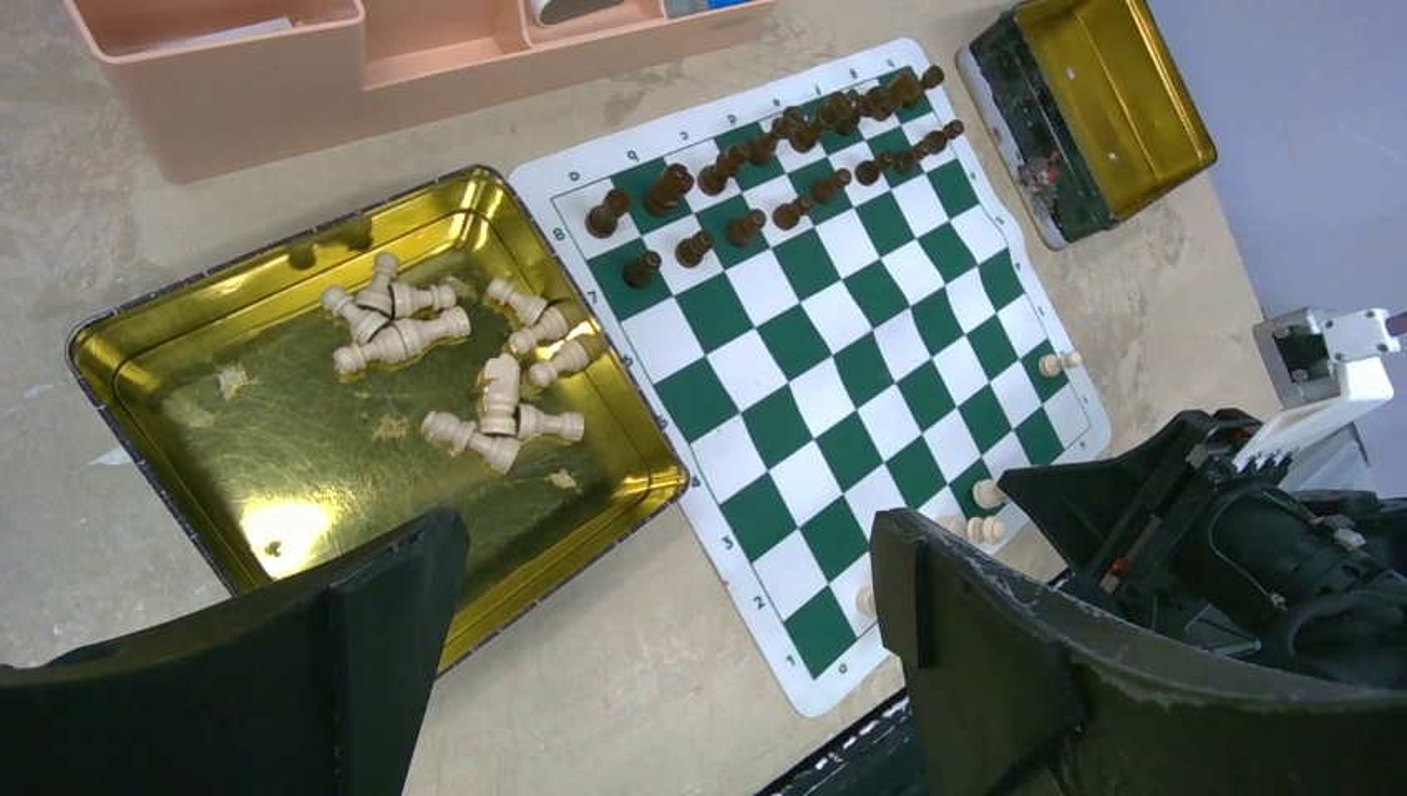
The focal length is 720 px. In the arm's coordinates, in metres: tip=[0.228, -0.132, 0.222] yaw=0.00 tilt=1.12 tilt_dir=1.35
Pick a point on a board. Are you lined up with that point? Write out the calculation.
Board: at (833, 355)
Where the gripper would land if it went straight down: (508, 554)
Gap right in the image ≈ 0.182 m
Gap up in the image ≈ 0.121 m
Image right, in the arm's axes = (cos(yaw), sin(yaw)) = (cos(0.00), sin(0.00)) = (1.000, 0.000)
Image up, in the arm's axes = (-sin(yaw), cos(yaw)) = (0.000, 1.000)
Move = gap right · image right + gap up · image up = 0.182 · (1.000, 0.000) + 0.121 · (0.000, 1.000) = (0.182, 0.121) m
Target = tip + move = (0.228, -0.132) + (0.182, 0.121) = (0.410, -0.011) m
Distance to move = √(0.182² + 0.121²) = 0.219 m
Lined up (within 0.02 m)? 0.219 ≥ 0.02, so no
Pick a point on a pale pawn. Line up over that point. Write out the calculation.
Pale pawn: at (530, 305)
Where the gripper would land if it went straight down: (508, 554)
Gap right in the image ≈ -0.001 m
Gap up in the image ≈ 0.115 m
Image right, in the arm's axes = (cos(yaw), sin(yaw)) = (cos(0.00), sin(0.00)) = (1.000, 0.000)
Image up, in the arm's axes = (-sin(yaw), cos(yaw)) = (0.000, 1.000)
Move = gap right · image right + gap up · image up = -0.001 · (1.000, 0.000) + 0.115 · (0.000, 1.000) = (-0.001, 0.115) m
Target = tip + move = (0.228, -0.132) + (-0.001, 0.115) = (0.227, -0.017) m
Distance to move = √((-0.001)² + 0.115²) = 0.115 m
Lined up to begin with (within 0.02 m)? 0.115 ≥ 0.02, so no
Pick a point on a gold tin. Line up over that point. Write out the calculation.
Gold tin: at (291, 465)
Where the gripper would land if it went straight down: (508, 554)
Gap right in the image ≈ -0.092 m
Gap up in the image ≈ 0.034 m
Image right, in the arm's axes = (cos(yaw), sin(yaw)) = (cos(0.00), sin(0.00)) = (1.000, 0.000)
Image up, in the arm's axes = (-sin(yaw), cos(yaw)) = (0.000, 1.000)
Move = gap right · image right + gap up · image up = -0.092 · (1.000, 0.000) + 0.034 · (0.000, 1.000) = (-0.092, 0.034) m
Target = tip + move = (0.228, -0.132) + (-0.092, 0.034) = (0.136, -0.098) m
Distance to move = √((-0.092)² + 0.034²) = 0.098 m
Lined up to begin with (within 0.02 m)? 0.098 ≥ 0.02, so no
